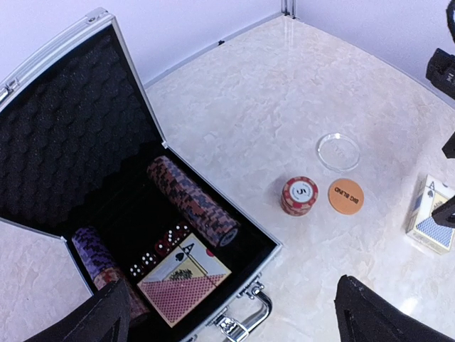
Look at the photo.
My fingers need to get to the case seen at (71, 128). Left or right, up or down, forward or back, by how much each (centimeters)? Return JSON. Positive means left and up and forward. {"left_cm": 15.2, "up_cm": 3.3, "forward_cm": 14.4}
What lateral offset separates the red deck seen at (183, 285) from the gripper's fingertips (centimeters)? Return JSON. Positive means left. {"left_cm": 4.8}
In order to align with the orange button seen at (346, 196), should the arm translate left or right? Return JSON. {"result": "right"}
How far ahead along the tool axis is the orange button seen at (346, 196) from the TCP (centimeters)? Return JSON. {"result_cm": 18.8}
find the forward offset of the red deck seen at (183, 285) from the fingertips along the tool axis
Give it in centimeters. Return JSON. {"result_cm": 10.7}
